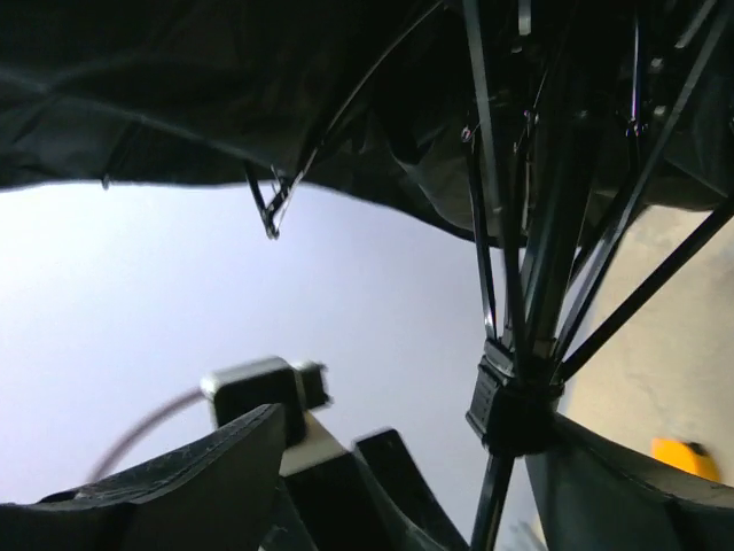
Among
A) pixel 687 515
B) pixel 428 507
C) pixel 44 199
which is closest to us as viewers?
pixel 687 515

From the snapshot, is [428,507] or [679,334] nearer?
[428,507]

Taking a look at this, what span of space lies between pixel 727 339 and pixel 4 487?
0.797 metres

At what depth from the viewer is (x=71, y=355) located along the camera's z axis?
0.623m

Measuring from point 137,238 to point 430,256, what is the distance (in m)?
0.359

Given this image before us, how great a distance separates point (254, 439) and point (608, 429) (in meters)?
0.508

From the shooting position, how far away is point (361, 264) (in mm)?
634

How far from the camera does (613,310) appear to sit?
0.569 meters

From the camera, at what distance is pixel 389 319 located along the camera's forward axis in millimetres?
637

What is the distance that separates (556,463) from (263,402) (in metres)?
0.173

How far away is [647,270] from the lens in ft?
1.711

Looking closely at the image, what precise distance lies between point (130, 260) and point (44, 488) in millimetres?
296

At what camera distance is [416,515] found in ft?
0.639

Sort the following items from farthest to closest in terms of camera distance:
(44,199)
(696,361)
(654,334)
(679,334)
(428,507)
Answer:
1. (44,199)
2. (654,334)
3. (679,334)
4. (696,361)
5. (428,507)

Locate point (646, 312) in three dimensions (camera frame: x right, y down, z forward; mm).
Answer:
(297, 40, 504)

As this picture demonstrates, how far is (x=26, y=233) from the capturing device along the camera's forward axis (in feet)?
2.012

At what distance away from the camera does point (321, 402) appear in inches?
10.43

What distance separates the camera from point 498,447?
12.6 cm

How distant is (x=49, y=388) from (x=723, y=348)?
0.720m

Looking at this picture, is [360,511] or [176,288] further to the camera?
[176,288]

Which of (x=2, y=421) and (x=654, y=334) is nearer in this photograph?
(x=654, y=334)

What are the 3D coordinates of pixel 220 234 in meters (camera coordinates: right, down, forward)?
(-0.177, -0.050, 0.626)

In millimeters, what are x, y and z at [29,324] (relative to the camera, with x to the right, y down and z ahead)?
(-399, 58, 618)
